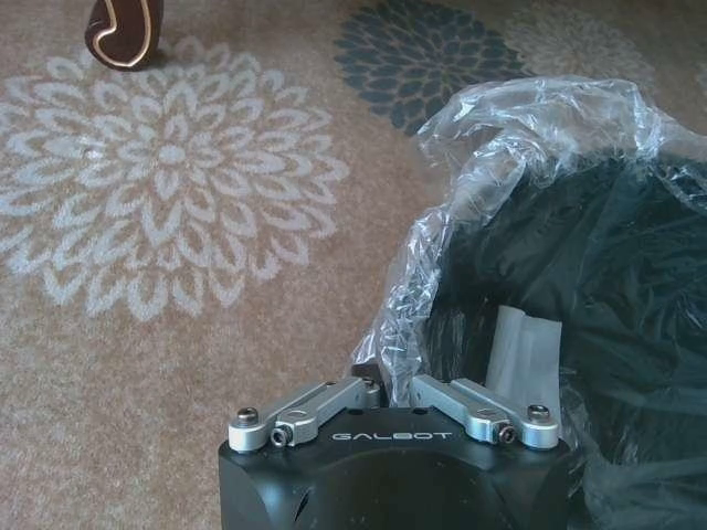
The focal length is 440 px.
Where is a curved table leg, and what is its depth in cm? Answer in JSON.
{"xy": [124, 27], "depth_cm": 54.1}
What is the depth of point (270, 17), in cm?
71.1
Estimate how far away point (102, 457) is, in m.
0.392
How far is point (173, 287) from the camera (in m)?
0.476
